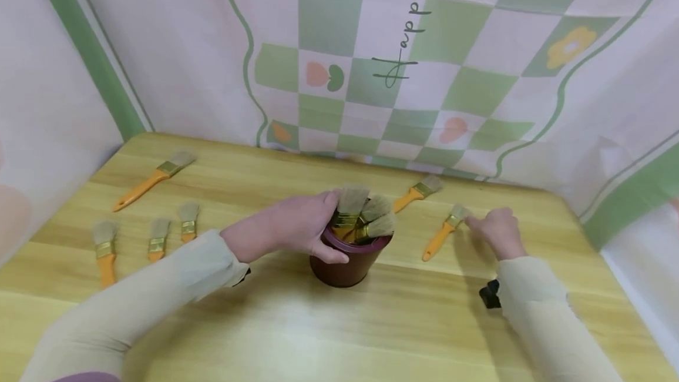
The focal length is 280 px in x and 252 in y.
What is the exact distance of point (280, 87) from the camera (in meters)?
0.489

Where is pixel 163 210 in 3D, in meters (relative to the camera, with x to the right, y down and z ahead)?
(-0.315, 0.038, 0.485)

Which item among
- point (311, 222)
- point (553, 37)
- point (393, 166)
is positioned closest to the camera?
point (311, 222)

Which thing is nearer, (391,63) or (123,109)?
(391,63)

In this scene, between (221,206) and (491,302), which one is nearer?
(491,302)

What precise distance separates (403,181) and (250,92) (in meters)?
0.381

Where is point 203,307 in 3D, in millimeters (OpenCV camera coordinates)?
(-199, 189, 402)

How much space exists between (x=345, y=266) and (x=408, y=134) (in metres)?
0.301

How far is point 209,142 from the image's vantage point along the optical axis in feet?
2.092

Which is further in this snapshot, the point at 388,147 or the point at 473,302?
the point at 388,147

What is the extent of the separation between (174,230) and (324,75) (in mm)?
382

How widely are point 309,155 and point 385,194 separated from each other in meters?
0.203

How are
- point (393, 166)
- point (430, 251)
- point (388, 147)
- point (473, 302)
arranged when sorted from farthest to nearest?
point (393, 166) > point (388, 147) > point (430, 251) > point (473, 302)

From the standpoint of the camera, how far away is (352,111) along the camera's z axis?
51.0 cm

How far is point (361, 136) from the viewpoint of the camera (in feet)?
1.858

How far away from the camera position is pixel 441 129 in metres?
0.534

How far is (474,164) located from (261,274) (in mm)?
489

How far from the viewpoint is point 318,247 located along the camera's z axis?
34.8 cm

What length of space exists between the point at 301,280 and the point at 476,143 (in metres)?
0.430

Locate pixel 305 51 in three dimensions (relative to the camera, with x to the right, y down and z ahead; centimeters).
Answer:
(-5.2, -23.8, 41.9)

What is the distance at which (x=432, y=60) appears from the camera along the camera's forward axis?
42.7 cm

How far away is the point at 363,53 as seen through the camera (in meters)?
0.412

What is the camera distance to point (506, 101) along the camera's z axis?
0.472 m
